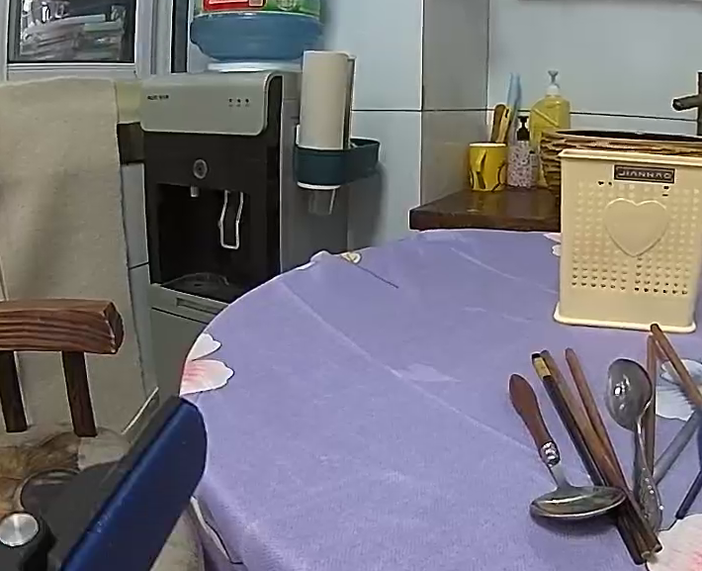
From where this photo was taken, how far away is the spot at pixel (247, 514)? Roughly is fine. Reply in plain English. Looking through the camera, the spot at pixel (247, 514) is about 0.29m away.
For this image, determine the depth of the spot at pixel (69, 4). Roughly is fine. Reply in plain English. From where the picture was taken, the spot at pixel (69, 4) is about 1.03m away.
Which one's nearer, the spot at pixel (312, 400) or the spot at pixel (172, 262)? Reply in plain English. Depth-wise, of the spot at pixel (312, 400) and the spot at pixel (172, 262), the nearer is the spot at pixel (312, 400).
How far is the spot at pixel (172, 262) located from the spot at pixel (131, 35)? Roughly is fine. Reply in plain English. The straight-line distance between the spot at pixel (172, 262) and the spot at pixel (131, 35) is 0.48m.
From where this photo was taken, how far away is the spot at pixel (131, 35)? Roughly is fine. Reply in plain English. The spot at pixel (131, 35) has a depth from the camera of 1.13m.
Tell me how far into the scene the spot at pixel (187, 248) sits, measured from the camera. Roughly is fine. Reply in plain English. The range from the camera to the spot at pixel (187, 248) is 1.17m.
The spot at pixel (48, 569) is how far from the camera? Roughly is fine. Reply in plain English. Relative to the camera, the spot at pixel (48, 569) sits at a depth of 0.07m.
